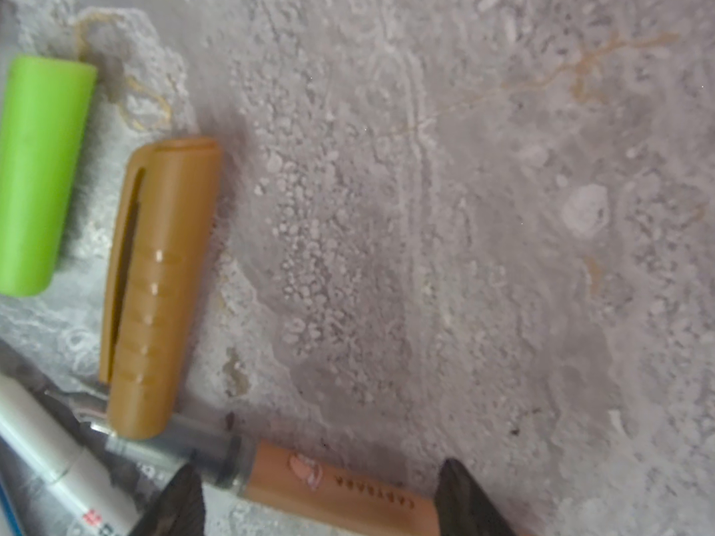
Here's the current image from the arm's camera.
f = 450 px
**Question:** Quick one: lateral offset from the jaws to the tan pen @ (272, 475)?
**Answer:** left by 0.4 in

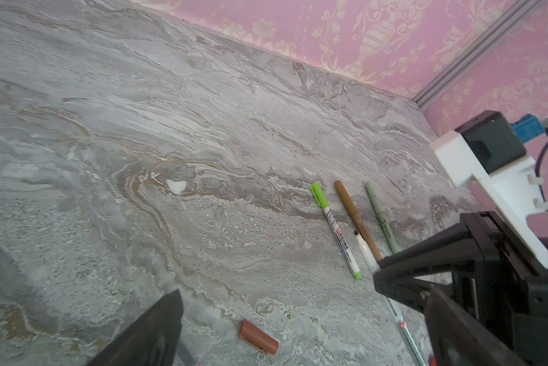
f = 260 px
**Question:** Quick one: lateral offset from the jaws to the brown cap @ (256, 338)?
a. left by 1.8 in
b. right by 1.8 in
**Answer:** a.

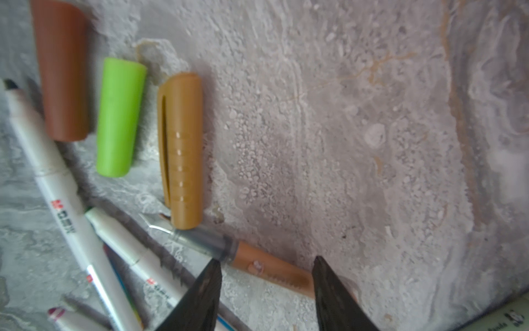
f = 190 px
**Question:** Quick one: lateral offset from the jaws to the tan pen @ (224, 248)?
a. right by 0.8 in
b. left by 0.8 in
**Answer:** b.

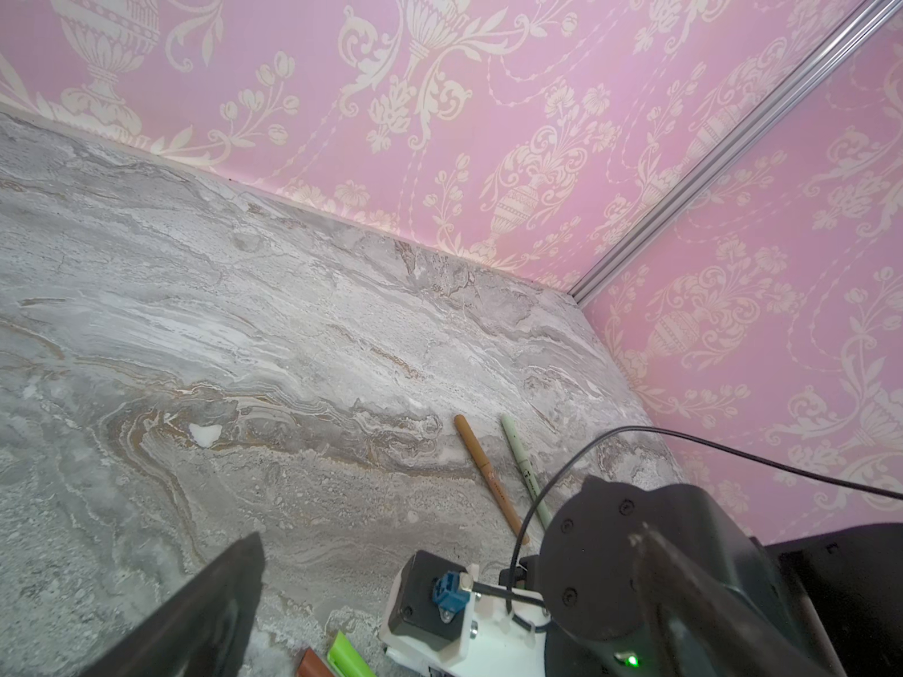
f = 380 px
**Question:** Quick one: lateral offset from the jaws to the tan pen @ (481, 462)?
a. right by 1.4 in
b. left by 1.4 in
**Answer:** a.

